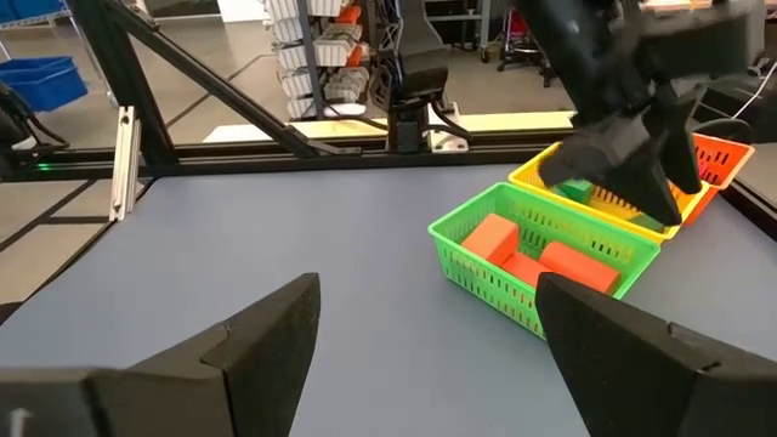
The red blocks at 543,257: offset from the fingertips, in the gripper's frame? 11.8 centimeters to the right, then 9.1 centimeters down, then 20.6 centimeters forward
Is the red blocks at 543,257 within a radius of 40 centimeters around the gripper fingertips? Yep
